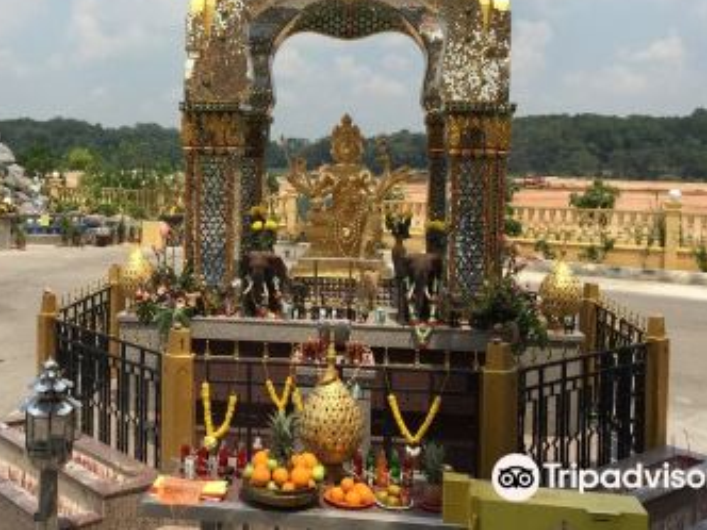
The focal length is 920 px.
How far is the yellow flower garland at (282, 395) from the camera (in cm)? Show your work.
Endpoints: (286, 377), (285, 412)
Physical size ~ 29.2 cm
Apparent size = sqrt((286 - 285)**2 + (412 - 377)**2) = 35 px
Distance = focal length * physical size / apparent size = 920 * 29.2 / 35 = 767.5 cm
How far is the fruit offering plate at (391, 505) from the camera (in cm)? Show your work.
Endpoints: (376, 505), (412, 508)
Physical size ~ 26.1 cm
Apparent size = sqrt((412 - 376)**2 + (508 - 505)**2) = 36 px
Distance = focal length * physical size / apparent size = 920 * 26.1 / 36 = 667.0 cm
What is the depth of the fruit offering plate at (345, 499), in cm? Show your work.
Endpoints: (323, 501), (374, 501)
Physical size ~ 36.5 cm
Apparent size = 374 - 323 = 51 px
Distance = focal length * physical size / apparent size = 920 * 36.5 / 51 = 658.4 cm
